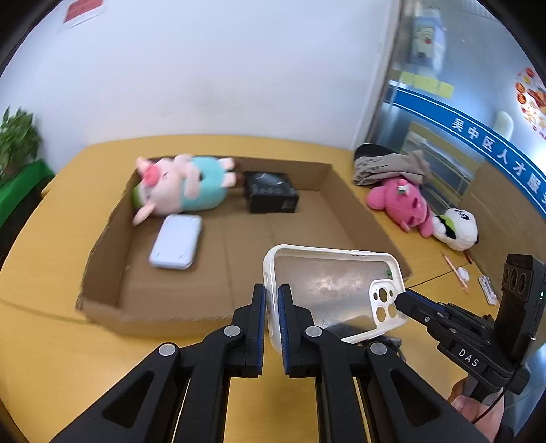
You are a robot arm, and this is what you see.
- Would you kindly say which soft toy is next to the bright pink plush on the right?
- The black and white plush
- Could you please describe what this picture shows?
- A black gripper reaches over a table where a clear, white-rimmed container with a handle hangs in front of an open brown box holding a plush toy, a white rounded item and a black item, with more soft toys and cloth to the right.
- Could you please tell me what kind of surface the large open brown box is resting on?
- A light yellow wooden table
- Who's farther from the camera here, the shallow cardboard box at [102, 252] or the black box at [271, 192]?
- The black box.
